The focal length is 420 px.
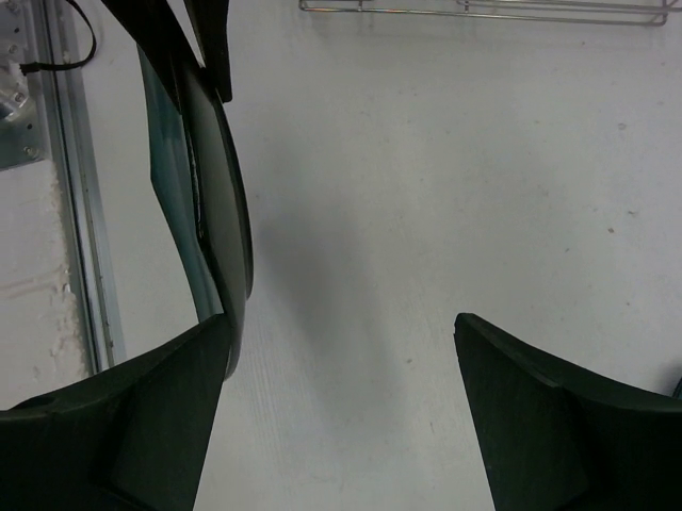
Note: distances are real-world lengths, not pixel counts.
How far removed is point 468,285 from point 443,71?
0.224 meters

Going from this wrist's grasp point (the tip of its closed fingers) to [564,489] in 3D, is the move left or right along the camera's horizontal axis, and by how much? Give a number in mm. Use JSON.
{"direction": "right", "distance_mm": 42}

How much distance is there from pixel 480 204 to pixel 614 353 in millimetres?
184

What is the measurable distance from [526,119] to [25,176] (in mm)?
525

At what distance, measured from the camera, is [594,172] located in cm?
40.9

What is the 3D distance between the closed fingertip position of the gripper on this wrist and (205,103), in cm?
9.9

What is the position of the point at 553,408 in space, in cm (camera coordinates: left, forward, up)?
(-4.0, 7.9, -2.9)

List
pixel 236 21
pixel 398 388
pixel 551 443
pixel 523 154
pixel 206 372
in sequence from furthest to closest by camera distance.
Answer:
pixel 236 21, pixel 523 154, pixel 398 388, pixel 206 372, pixel 551 443

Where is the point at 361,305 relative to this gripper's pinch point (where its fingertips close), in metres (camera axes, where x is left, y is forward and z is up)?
(-0.017, 0.254, -0.021)

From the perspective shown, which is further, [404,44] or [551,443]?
[404,44]

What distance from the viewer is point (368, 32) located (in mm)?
446

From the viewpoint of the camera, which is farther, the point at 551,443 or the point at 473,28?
the point at 473,28

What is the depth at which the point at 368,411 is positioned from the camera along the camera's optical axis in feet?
1.269

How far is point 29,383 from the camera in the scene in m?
0.403

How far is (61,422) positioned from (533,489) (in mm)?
90

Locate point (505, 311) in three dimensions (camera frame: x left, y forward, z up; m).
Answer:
(-0.150, 0.394, -0.050)

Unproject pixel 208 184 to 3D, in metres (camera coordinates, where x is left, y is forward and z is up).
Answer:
(0.049, 0.147, 0.026)

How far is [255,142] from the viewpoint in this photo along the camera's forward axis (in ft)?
1.425

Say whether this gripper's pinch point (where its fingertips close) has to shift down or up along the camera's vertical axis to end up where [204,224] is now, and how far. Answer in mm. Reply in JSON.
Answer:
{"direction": "up", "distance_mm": 35}

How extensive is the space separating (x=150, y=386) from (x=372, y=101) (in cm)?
39.9

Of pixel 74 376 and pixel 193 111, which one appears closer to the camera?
pixel 193 111

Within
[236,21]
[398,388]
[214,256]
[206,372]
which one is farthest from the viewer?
[236,21]

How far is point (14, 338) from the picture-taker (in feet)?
1.349

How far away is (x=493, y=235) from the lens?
1.329ft

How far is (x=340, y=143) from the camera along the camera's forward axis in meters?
0.429

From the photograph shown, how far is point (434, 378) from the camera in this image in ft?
1.273

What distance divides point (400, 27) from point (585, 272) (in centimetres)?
31.5
